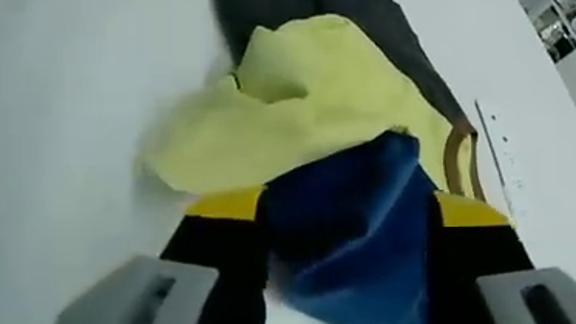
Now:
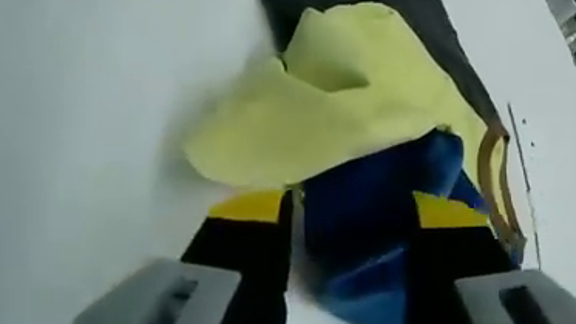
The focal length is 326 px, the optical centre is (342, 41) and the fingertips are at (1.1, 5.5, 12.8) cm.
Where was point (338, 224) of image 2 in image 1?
[298, 223]
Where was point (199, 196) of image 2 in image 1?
[167, 204]
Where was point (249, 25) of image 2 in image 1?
[208, 43]
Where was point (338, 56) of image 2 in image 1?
[290, 69]
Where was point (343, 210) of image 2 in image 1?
[301, 210]
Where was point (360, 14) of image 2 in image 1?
[314, 27]
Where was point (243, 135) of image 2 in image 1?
[202, 147]
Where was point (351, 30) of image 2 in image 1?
[303, 43]
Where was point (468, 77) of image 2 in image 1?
[430, 79]
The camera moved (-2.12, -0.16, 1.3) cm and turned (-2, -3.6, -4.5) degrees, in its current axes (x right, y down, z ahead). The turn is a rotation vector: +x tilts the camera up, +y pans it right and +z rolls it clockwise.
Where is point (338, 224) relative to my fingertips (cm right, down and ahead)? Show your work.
Same point in image 1: (298, 223)
Lens distortion: too large to triangulate
Depth ≈ 15.5 cm
Right of the camera ≈ -0.2 cm
Down from the camera ≈ 9.8 cm
From the fingertips = (right, down, depth) - fingertips = (-0.2, 9.8, 15.5) - (1.1, 5.5, 12.8) = (-1.3, 4.3, 2.7) cm
Is that point where the fingertips would close? no
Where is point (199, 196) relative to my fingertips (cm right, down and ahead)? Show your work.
Same point in image 1: (167, 204)
Lens distortion: too large to triangulate
Depth ≈ 14.3 cm
Right of the camera ≈ -7.4 cm
Down from the camera ≈ 8.0 cm
From the fingertips = (right, down, depth) - fingertips = (-7.4, 8.0, 14.3) - (1.1, 5.5, 12.8) = (-8.5, 2.5, 1.5) cm
Is that point where the fingertips would close? no
